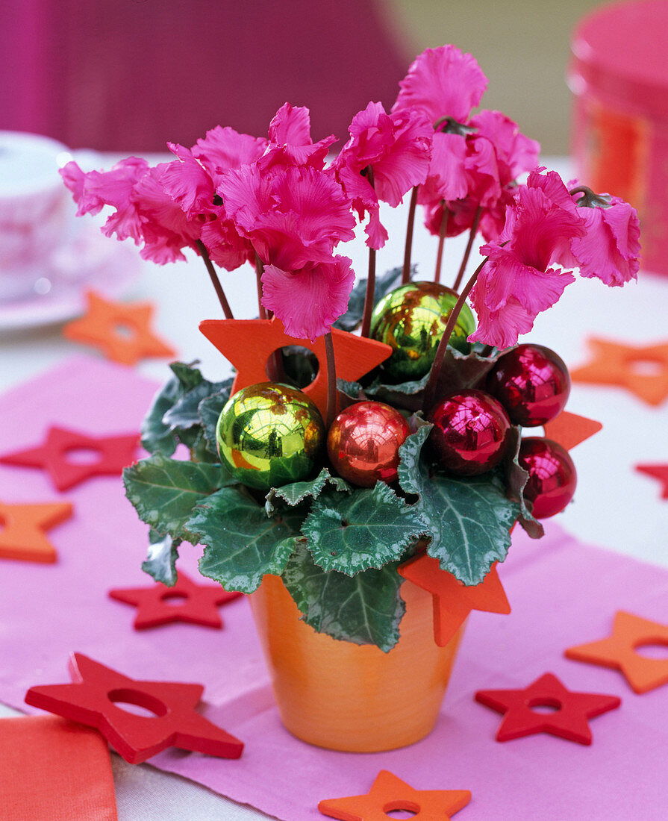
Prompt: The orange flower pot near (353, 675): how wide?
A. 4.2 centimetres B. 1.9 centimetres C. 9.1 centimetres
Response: C. 9.1 centimetres

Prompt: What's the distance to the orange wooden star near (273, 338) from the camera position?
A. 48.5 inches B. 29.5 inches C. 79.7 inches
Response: B. 29.5 inches

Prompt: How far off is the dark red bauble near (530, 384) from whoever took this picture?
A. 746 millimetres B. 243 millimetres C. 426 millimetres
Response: A. 746 millimetres

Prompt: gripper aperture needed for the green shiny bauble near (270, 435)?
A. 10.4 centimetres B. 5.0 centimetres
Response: B. 5.0 centimetres

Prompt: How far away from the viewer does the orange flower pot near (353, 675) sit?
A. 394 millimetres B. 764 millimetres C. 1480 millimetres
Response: B. 764 millimetres

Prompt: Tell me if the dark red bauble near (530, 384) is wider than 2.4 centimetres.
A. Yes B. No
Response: A. Yes

